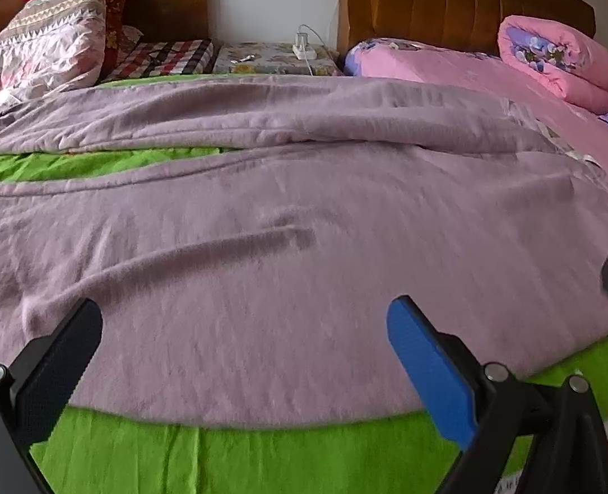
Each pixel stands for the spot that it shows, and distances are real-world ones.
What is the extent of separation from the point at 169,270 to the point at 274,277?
69 mm

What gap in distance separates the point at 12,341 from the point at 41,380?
144 mm

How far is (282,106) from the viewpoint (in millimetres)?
407

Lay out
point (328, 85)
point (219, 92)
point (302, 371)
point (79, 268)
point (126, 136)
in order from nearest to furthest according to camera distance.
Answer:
point (302, 371) < point (79, 268) < point (126, 136) < point (219, 92) < point (328, 85)

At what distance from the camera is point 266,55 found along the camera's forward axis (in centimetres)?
128.3

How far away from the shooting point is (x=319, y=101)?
0.431m

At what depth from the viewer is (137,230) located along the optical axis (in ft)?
0.787

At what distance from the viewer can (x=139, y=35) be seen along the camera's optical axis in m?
1.216

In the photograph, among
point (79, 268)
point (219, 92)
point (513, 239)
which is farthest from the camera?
point (219, 92)

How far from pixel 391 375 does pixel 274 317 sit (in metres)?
0.076

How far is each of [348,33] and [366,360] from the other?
59.96 inches

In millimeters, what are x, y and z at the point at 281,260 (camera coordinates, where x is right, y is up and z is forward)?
(-15, -9, 235)

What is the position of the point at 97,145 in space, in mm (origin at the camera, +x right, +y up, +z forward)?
(-217, 105, 309)

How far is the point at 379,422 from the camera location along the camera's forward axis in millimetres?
157

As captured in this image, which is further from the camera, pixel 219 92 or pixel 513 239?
pixel 219 92

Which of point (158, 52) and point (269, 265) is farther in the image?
point (158, 52)

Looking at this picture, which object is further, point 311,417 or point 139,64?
point 139,64

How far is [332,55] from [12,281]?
1.625m

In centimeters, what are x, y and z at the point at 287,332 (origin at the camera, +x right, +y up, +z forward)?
(-0.8, -4.9, 19.5)

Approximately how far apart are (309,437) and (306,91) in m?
0.430

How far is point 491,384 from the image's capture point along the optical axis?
0.071 metres

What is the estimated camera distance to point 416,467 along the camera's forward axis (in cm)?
13.8

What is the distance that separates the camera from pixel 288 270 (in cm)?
23.0
